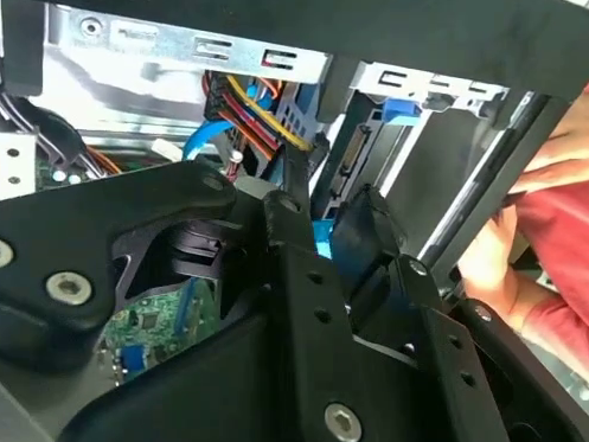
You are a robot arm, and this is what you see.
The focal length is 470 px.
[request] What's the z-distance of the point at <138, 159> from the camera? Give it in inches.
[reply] It's 13.6 in away.
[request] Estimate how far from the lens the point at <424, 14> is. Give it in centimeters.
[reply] 15.2 cm, roughly.
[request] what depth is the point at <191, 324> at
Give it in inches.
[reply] About 17.0 in.
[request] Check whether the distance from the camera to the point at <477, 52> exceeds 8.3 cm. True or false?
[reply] true
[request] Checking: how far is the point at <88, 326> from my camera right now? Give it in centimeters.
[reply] It's roughly 6.4 cm from the lens.
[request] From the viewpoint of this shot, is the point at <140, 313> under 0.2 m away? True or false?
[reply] false
